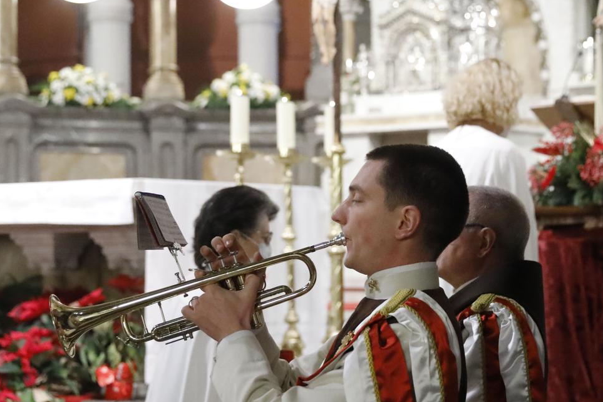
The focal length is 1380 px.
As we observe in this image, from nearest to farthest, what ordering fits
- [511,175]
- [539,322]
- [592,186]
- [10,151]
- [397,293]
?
[397,293] < [539,322] < [511,175] < [592,186] < [10,151]

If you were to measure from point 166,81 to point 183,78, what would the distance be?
170 cm

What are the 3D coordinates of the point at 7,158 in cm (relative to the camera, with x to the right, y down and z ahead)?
(-259, -37, 1238)

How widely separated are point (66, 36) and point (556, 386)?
9.79 m

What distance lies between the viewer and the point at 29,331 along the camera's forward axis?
5931 mm

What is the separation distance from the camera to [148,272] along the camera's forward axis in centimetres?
563

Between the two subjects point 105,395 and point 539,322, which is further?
point 105,395

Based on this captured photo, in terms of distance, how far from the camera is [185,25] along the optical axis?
1478 centimetres

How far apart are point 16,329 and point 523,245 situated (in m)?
3.57

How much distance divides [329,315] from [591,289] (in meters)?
1.61

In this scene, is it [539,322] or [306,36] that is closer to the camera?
[539,322]

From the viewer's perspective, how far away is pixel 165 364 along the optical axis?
345 cm

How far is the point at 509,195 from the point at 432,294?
987 mm

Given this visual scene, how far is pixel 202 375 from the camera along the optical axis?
131 inches

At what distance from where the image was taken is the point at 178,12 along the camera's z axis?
48.5 ft

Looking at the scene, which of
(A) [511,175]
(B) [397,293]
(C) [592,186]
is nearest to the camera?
(B) [397,293]

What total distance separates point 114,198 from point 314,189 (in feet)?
5.09

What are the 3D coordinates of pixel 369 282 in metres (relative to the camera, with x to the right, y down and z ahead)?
(0.12, 0.14, 2.38)

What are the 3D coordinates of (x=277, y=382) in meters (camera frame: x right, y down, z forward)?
(-0.04, 0.30, 2.33)

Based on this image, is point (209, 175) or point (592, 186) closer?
point (592, 186)

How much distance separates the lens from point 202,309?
2.37 meters

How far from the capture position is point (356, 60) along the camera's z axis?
12524mm

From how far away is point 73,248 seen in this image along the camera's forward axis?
6361 mm
